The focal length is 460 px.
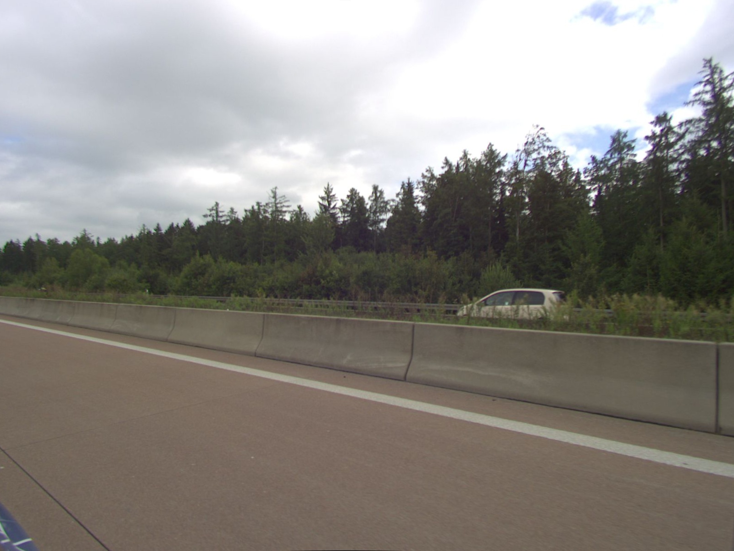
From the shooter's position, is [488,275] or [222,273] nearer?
[488,275]

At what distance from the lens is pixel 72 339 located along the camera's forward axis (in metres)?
11.7

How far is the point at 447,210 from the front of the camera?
240 feet

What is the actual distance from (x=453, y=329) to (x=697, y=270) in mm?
35572

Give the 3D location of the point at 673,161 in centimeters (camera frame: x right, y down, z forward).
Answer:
(4141, -1499, 6362)

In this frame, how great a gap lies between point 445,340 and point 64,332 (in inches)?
482

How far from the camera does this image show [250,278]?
6940 centimetres

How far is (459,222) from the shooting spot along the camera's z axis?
7257cm

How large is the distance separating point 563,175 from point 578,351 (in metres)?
69.5

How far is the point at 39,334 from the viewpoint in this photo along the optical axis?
42.3 feet

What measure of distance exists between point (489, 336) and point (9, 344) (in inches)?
442

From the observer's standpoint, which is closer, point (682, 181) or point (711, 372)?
point (711, 372)

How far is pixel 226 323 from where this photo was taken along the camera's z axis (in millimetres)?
9728

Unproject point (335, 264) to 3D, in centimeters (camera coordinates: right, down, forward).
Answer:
(-382, -129, 5479)

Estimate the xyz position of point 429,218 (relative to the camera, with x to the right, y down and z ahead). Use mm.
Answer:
(10659, -9497, 79328)

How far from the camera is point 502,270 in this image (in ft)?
166

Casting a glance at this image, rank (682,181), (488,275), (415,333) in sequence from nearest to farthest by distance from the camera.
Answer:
1. (415,333)
2. (488,275)
3. (682,181)

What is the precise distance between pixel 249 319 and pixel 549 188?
6873cm

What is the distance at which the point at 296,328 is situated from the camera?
836cm

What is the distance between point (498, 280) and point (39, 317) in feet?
139

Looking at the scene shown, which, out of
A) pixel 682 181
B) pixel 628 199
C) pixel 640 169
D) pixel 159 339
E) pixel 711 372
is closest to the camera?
pixel 711 372

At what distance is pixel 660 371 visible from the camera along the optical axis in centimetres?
484

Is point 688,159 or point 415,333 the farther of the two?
point 688,159
